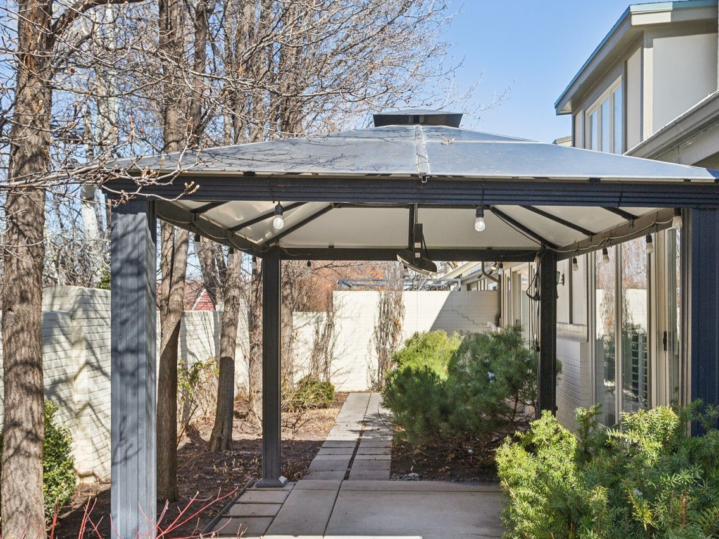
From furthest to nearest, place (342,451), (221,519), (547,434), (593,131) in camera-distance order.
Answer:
1. (593,131)
2. (342,451)
3. (221,519)
4. (547,434)

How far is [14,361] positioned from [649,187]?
3672 millimetres

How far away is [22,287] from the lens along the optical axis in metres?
4.36

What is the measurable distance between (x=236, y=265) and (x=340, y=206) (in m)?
3.44

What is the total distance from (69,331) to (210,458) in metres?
2.28

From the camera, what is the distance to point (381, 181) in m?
3.70

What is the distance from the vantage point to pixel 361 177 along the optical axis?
365 cm

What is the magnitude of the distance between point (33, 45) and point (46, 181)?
1161 millimetres

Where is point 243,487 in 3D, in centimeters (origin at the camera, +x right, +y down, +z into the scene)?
(-112, 213, 698)

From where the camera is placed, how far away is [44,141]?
4.43 meters

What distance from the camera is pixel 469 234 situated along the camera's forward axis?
668 cm

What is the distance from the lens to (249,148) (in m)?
4.19

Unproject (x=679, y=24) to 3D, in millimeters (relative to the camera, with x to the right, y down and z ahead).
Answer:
(3776, -2882, 8373)

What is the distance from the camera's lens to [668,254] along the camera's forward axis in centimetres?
642

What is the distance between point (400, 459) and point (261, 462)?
169 centimetres

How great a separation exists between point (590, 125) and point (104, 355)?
7.56 meters

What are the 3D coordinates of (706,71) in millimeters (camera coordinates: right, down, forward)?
(4191, -2389, 8493)

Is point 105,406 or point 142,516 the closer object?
point 142,516

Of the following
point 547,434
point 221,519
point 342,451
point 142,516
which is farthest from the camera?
point 342,451

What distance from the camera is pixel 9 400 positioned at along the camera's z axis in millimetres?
4342

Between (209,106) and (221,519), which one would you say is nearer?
(221,519)

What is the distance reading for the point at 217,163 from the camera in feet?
12.5
